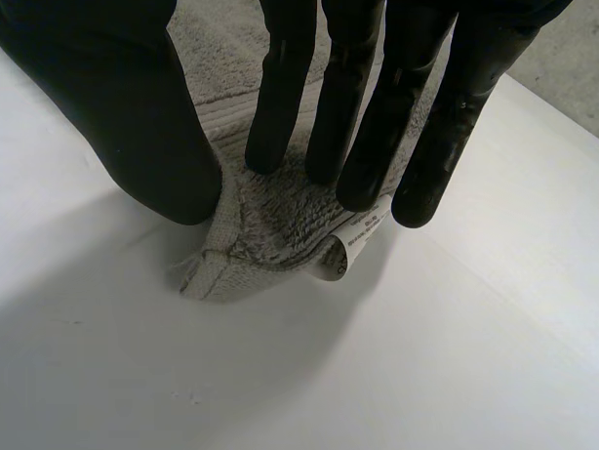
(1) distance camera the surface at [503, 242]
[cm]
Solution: About 21.8 centimetres.
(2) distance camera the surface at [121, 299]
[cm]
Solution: About 11.3 centimetres.
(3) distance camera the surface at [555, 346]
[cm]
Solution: About 17.9 centimetres.
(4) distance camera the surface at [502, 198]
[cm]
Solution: About 25.6 centimetres.
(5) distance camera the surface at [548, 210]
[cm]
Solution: About 27.8 centimetres.
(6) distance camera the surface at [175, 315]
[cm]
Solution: About 11.6 centimetres.
